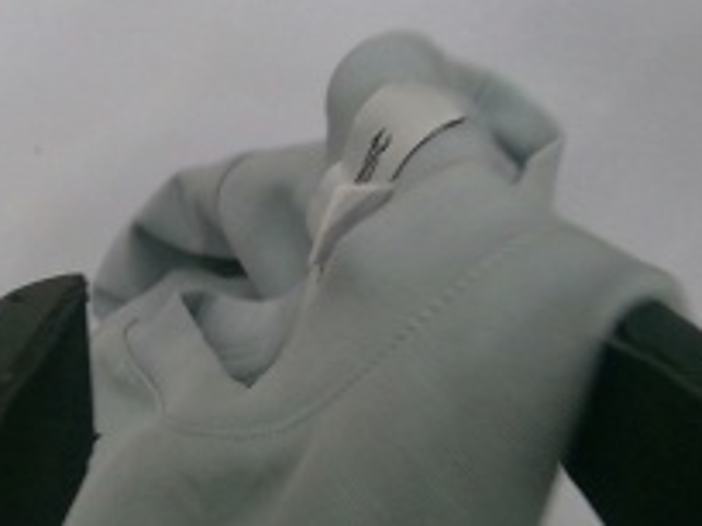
Q1. If you measured straight from the spot at x=607, y=84 to the small white label @ x=383, y=156 with a ruler, what would you get, in inches? No need to be exact. Spell it out.
A1. nine inches

Q2. How much distance lies between the spot at x=600, y=139 and the spot at x=652, y=53, point to point, in inches? No need to be exact. Spell it out.
A2. two inches

Q3. How far back from the lens is the small white label @ x=383, y=156, in inches? No need to be exact. Spell it out.
A3. four inches

Q4. How long would a straight line from the spot at x=53, y=397 to the spot at x=593, y=84 be, in inches? No need to be exact. Spell it out.
A4. eleven inches

Q5. Can you tell how far the spot at x=600, y=139 is from the camera, in inches? No need to be exact. Spell it out.
A5. twelve inches

Q6. Am I right that the spot at x=53, y=397 is closer to the camera than the spot at x=652, y=53, or not? Yes or no?
A6. yes

Q7. I want to know how far the spot at x=294, y=8 is from the camera. [inches] No need to be exact. Spell it out.
A7. twelve inches

